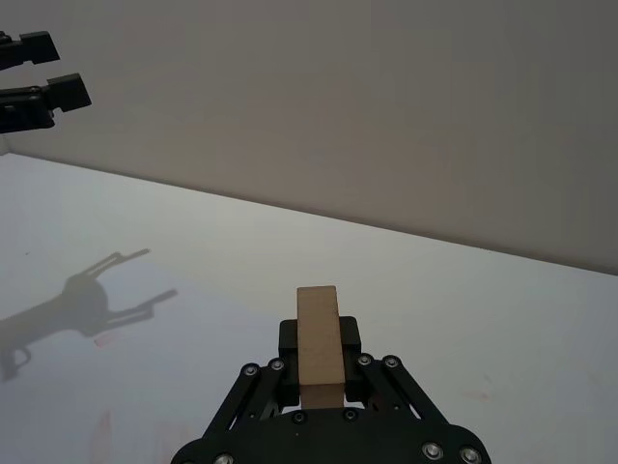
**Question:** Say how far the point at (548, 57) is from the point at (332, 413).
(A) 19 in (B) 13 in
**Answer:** B

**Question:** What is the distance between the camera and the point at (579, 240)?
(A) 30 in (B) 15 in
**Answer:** B

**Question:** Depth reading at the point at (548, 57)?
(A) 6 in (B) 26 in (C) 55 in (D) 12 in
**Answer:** D

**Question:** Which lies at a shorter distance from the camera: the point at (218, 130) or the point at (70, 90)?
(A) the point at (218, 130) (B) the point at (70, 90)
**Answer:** B

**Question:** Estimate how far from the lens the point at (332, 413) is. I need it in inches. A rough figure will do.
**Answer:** 4 in

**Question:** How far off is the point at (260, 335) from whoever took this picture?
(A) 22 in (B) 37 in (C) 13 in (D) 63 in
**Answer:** C

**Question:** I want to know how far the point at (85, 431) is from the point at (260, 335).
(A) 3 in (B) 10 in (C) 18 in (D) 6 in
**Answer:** D

